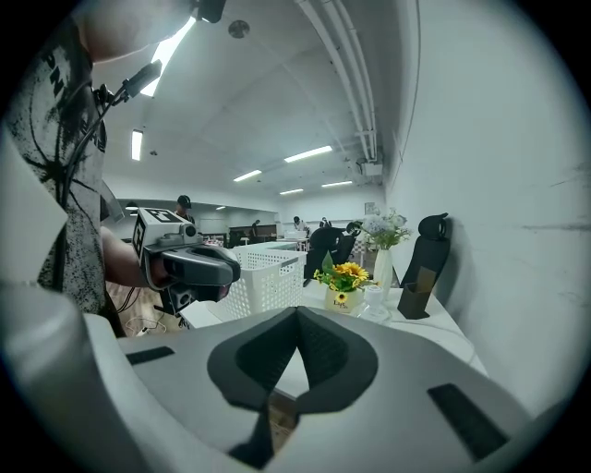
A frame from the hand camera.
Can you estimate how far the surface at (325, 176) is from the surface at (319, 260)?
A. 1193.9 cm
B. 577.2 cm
B.
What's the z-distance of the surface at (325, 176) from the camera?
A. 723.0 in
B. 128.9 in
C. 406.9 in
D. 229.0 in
D.
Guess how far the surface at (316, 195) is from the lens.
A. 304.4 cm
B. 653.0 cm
B.
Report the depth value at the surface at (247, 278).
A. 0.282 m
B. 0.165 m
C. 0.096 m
A.
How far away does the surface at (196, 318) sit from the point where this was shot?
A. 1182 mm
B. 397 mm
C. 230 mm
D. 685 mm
B.
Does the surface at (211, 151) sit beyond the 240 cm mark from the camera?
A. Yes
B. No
A.
